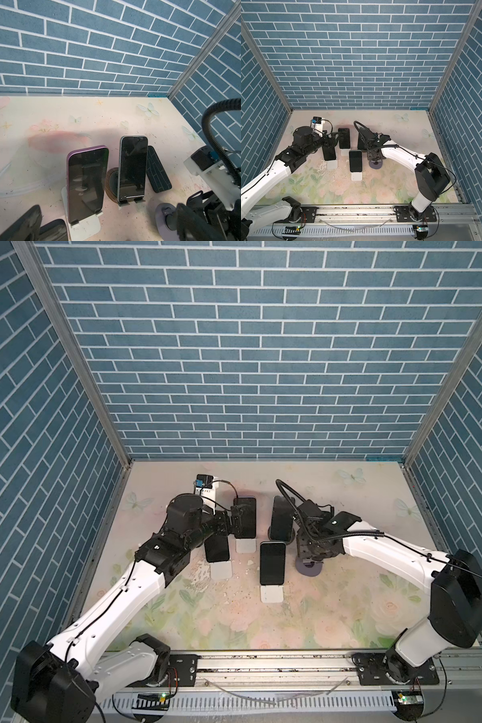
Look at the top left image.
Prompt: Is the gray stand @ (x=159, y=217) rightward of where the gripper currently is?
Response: Yes

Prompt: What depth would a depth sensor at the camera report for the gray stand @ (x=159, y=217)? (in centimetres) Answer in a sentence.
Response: The gray stand @ (x=159, y=217) appears at a camera distance of 32.6 cm.

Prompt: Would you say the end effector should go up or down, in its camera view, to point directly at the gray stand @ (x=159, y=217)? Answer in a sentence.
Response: The gripper, to aim squarely at the gray stand @ (x=159, y=217), must move in the image down.

